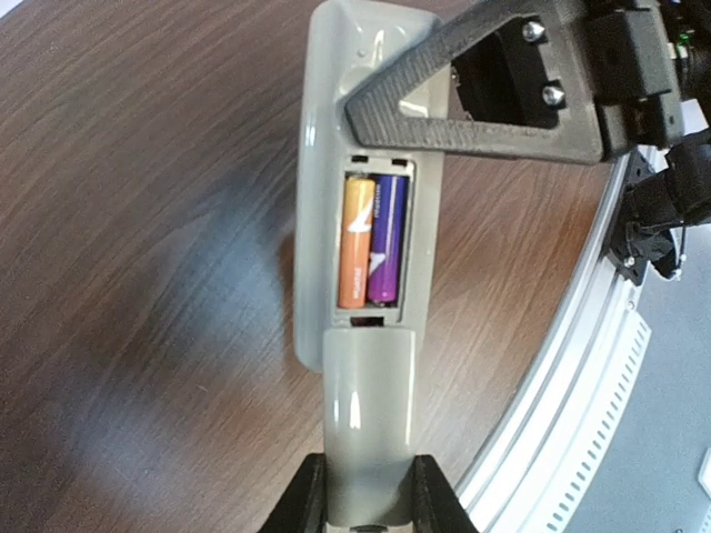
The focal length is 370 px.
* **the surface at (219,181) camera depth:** 256 millimeters
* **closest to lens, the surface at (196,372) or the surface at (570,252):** The surface at (196,372)
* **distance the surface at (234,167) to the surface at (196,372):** 151 millimeters
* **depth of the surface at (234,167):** 262 millimeters
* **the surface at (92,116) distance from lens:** 239 millimeters
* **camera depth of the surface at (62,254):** 214 millimeters
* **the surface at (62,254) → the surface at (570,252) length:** 438 millimeters
